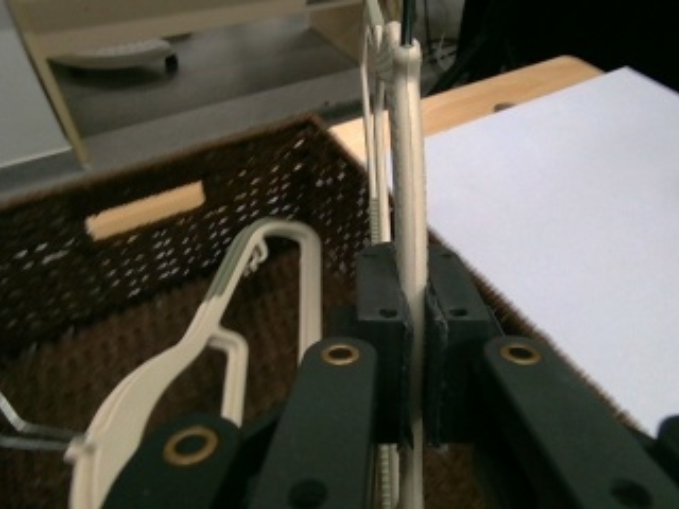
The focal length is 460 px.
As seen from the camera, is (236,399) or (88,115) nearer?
(236,399)

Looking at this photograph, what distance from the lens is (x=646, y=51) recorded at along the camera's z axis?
1.149 meters

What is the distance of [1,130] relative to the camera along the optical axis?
1.205 meters

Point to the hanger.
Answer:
(406,160)

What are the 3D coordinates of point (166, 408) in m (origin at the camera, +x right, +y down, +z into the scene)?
(-0.115, 0.103, 0.311)

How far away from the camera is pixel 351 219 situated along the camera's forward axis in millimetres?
344

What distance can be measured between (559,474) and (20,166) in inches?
64.65

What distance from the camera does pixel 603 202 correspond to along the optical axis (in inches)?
19.23

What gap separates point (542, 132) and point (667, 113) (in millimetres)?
216

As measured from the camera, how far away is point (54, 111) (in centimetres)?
125.9

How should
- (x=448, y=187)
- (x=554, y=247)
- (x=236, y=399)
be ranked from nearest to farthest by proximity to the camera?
(x=236, y=399), (x=554, y=247), (x=448, y=187)

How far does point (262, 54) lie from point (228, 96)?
0.362 meters

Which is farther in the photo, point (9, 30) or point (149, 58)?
point (149, 58)

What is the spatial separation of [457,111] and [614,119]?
212 millimetres

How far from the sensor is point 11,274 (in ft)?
0.964

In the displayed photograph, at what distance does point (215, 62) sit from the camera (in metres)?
1.869

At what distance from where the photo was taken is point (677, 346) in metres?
0.369

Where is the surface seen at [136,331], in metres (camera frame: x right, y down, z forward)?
(-0.149, 0.057, 0.345)
